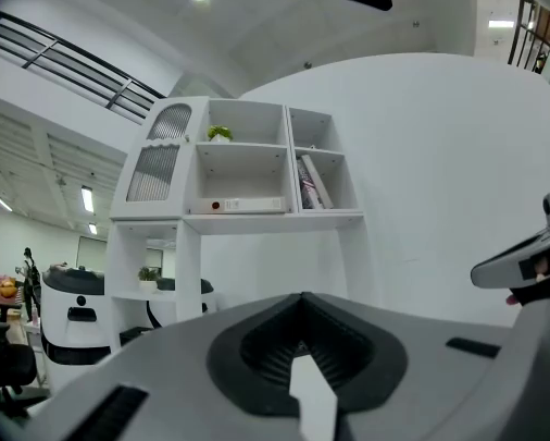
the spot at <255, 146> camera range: 665 mm
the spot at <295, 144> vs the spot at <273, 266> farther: the spot at <273, 266>
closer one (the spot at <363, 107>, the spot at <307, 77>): the spot at <363, 107>
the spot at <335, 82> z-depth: 1182 mm
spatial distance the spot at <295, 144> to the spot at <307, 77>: 1194 mm
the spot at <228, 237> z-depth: 1522 mm
